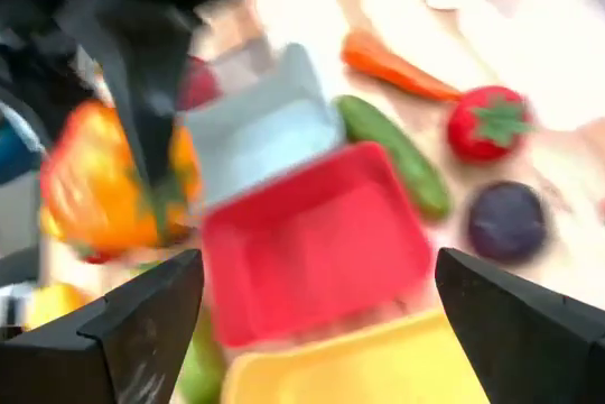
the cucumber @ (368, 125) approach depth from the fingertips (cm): 25.4
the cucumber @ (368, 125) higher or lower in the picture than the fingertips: higher
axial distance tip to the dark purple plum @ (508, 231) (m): 0.140
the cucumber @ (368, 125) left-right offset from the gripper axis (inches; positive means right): 2.6
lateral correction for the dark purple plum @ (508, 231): right
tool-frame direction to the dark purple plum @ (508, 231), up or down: down
